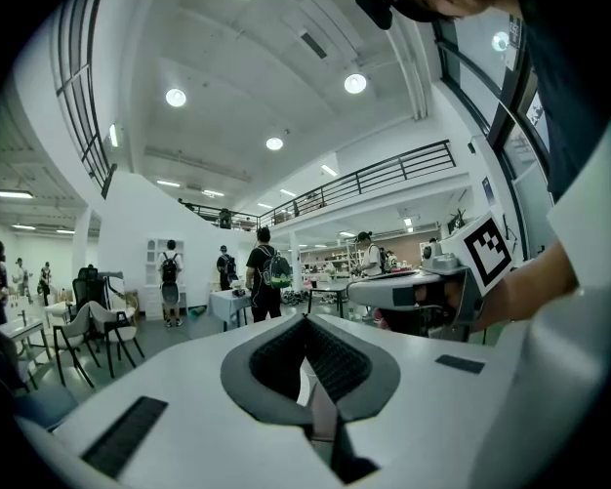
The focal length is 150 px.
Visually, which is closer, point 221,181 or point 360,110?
point 360,110

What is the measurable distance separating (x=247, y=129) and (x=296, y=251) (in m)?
4.98

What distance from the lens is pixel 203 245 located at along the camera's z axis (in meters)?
3.96

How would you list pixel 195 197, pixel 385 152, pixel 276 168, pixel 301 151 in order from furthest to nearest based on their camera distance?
pixel 195 197
pixel 276 168
pixel 301 151
pixel 385 152

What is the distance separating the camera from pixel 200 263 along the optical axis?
12.440 ft

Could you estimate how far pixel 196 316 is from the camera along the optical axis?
2898 millimetres

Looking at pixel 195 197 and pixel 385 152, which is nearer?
pixel 385 152

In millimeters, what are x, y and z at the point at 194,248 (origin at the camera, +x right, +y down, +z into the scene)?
(-3229, 130, 3713)

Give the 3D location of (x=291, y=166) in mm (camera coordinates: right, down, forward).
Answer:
(-617, -3460, 6051)

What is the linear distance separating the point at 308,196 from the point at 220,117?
14.689 feet

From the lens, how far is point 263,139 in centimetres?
498.8

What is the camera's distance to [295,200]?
622.4 centimetres

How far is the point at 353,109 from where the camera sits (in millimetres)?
3893

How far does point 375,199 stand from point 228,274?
451.6 centimetres

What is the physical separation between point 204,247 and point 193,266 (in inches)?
26.84

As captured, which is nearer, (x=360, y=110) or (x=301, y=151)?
(x=360, y=110)

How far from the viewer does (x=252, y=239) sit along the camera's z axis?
6.74 meters

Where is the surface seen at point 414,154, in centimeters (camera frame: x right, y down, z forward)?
(302.1, -246.1, 316.6)

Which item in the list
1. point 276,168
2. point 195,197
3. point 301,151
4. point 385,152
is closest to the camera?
point 385,152

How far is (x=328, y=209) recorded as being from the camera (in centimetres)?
465.3

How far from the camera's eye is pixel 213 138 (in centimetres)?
439.2

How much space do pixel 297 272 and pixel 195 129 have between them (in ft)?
21.66

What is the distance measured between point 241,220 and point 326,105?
6.08 metres
